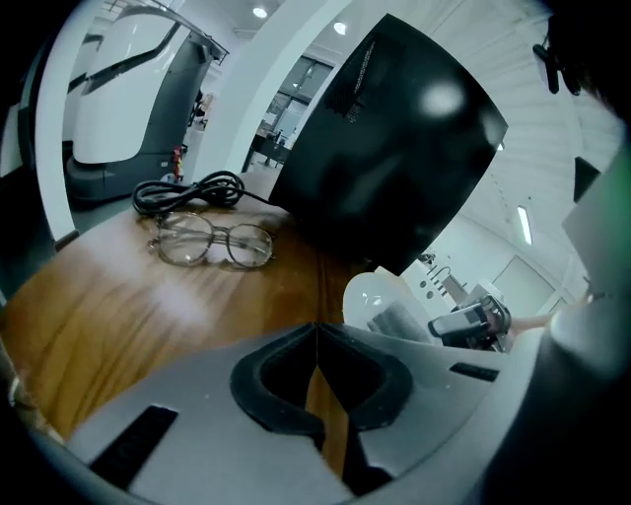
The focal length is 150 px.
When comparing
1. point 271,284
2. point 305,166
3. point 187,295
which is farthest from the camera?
point 305,166

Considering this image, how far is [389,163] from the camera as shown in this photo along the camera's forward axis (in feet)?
0.920

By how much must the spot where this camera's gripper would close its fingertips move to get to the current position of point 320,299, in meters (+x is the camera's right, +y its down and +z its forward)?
(0.003, 0.029, 0.138)

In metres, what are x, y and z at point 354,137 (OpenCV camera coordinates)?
(0.084, -0.240, 0.264)

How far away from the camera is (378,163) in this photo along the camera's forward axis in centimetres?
28.4

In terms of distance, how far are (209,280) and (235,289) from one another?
0.037 m

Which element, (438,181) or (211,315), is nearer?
(211,315)

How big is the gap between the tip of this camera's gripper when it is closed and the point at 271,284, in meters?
0.133

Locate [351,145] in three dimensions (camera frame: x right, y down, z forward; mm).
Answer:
(78, -225, 272)

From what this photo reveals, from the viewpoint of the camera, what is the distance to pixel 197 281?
162 mm

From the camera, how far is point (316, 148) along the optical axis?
0.929 ft

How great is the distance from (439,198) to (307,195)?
0.332m

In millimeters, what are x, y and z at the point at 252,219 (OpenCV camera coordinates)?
(-141, -73, 320)

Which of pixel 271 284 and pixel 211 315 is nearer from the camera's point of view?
pixel 211 315

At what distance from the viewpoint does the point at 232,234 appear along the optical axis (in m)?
0.254

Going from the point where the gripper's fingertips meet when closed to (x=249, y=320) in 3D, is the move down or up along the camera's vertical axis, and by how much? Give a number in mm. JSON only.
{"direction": "down", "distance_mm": 31}

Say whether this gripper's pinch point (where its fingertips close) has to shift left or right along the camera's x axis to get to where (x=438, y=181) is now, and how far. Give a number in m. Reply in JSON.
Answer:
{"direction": "right", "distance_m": 0.290}

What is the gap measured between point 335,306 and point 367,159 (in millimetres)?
309

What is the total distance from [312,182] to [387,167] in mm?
175

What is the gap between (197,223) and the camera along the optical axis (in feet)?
0.744

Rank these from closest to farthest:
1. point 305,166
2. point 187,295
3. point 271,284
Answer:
1. point 187,295
2. point 271,284
3. point 305,166

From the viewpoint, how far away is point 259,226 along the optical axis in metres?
0.314

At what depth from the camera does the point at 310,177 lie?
316mm

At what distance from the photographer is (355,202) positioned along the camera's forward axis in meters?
0.334

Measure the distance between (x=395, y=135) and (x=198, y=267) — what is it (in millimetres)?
437

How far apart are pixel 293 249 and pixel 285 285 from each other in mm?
101
